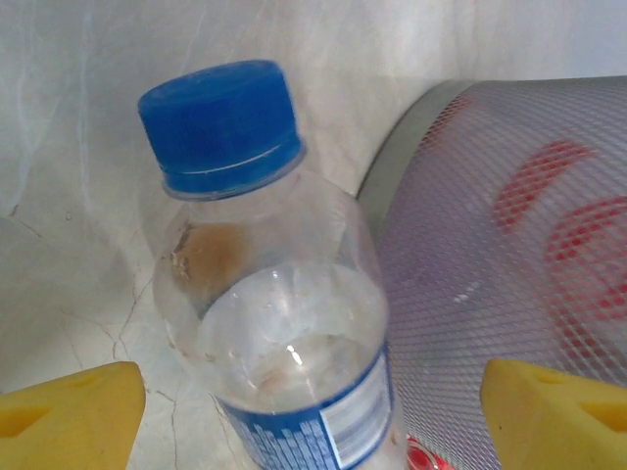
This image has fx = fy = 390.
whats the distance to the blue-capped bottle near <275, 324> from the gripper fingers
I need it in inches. 0.8
